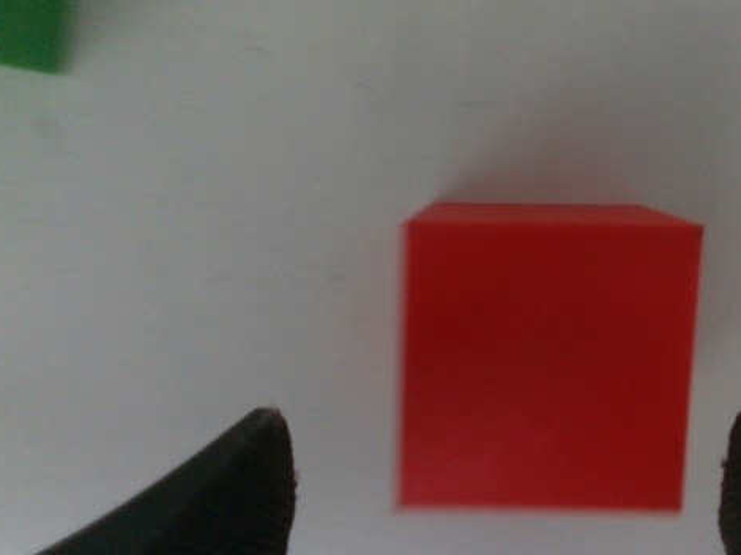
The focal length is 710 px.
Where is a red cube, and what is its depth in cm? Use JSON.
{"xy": [551, 287], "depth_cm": 11.4}
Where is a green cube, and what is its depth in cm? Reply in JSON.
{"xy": [18, 16], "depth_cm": 14.8}
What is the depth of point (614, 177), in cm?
16.4
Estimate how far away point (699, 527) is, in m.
0.174
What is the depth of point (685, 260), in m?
0.115
